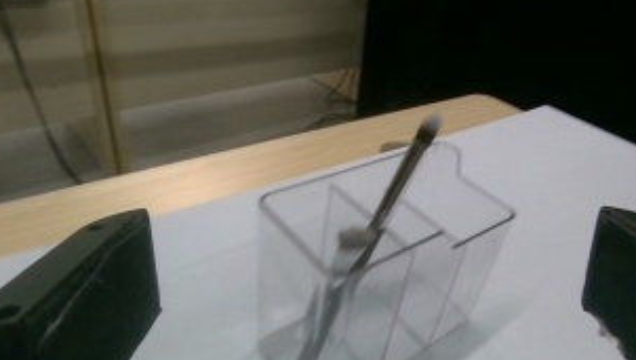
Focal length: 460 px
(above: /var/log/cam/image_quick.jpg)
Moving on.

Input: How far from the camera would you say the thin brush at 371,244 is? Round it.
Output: 8 in
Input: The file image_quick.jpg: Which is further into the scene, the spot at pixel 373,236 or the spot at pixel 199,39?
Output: the spot at pixel 199,39
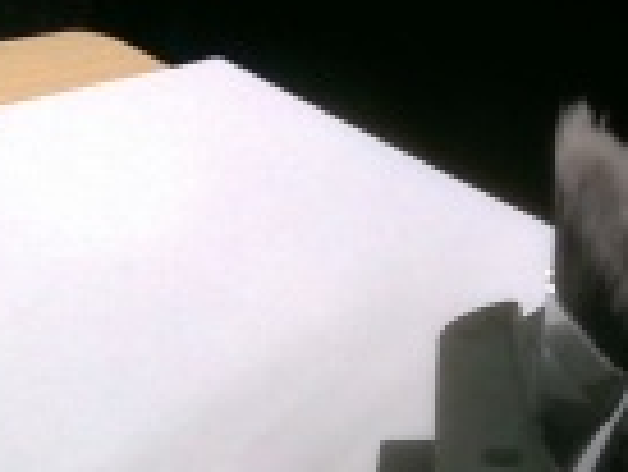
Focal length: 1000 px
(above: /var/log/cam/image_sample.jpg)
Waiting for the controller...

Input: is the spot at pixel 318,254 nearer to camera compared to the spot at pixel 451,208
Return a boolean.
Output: true
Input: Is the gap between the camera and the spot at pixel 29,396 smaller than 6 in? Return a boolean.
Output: false
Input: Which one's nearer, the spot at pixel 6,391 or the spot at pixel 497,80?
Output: the spot at pixel 6,391
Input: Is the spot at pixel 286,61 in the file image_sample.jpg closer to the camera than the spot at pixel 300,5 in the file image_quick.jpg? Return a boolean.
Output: true
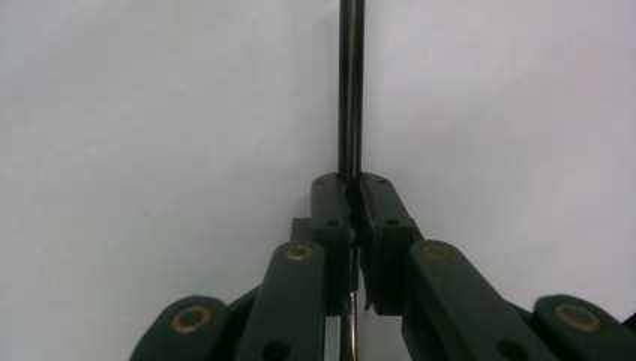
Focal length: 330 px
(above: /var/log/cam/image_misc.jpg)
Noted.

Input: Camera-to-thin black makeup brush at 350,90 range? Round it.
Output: 3 in
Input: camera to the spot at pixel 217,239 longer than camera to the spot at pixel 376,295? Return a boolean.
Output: true
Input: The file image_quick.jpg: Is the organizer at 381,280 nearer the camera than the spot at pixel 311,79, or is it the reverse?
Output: the organizer at 381,280
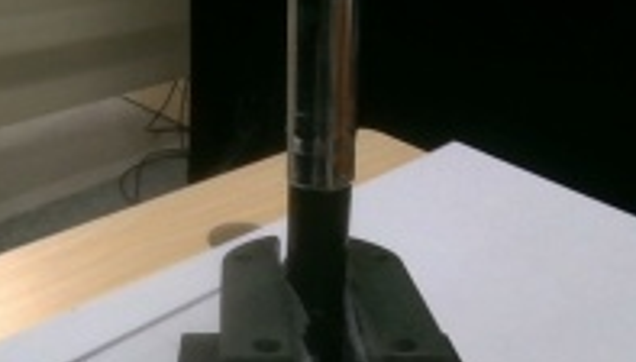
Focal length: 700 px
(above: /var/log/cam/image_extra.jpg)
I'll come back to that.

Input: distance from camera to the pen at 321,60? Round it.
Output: 3 in
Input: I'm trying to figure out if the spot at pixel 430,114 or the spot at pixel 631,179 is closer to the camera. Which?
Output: the spot at pixel 631,179
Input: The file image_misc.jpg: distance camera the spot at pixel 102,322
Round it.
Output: 4 in
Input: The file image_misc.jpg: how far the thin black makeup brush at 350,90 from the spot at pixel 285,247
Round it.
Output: 2 in
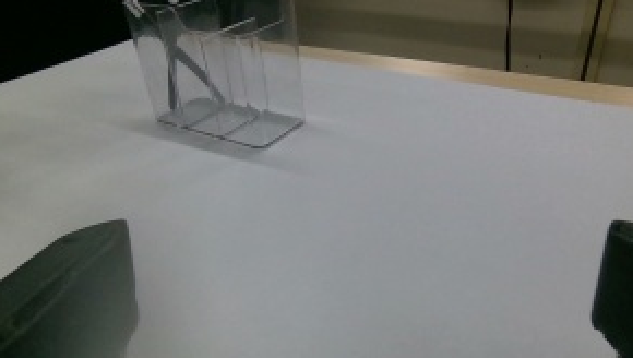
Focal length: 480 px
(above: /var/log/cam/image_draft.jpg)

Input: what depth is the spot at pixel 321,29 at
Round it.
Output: 69 in
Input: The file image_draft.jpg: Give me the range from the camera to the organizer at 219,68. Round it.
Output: 13 in
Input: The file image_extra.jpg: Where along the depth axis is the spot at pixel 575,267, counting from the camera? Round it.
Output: 20 in
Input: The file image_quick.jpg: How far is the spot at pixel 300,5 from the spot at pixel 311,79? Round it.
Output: 25 in
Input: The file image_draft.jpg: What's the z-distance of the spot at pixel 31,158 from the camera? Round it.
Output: 15 in
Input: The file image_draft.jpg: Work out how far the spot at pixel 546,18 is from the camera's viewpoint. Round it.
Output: 53 in
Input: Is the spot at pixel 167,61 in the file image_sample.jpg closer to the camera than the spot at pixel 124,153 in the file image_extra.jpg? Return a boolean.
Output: true
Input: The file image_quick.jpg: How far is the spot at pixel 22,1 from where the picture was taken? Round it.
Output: 44 in
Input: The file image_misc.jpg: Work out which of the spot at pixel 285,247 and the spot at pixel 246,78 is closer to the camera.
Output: the spot at pixel 285,247
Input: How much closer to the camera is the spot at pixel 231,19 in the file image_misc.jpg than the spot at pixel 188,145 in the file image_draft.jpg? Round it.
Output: 11 in
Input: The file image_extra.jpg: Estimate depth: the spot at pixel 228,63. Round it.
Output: 58 in
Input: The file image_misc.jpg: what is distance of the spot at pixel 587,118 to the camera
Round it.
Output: 5 in
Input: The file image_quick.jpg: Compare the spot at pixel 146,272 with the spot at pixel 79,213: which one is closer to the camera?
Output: the spot at pixel 146,272
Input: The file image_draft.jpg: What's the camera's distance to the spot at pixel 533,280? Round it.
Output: 9 in
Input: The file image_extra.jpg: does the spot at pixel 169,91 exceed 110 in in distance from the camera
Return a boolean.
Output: false
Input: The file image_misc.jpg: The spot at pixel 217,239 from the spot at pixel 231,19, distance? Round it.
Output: 3 in
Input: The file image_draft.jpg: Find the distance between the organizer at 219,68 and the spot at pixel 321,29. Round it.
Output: 58 in
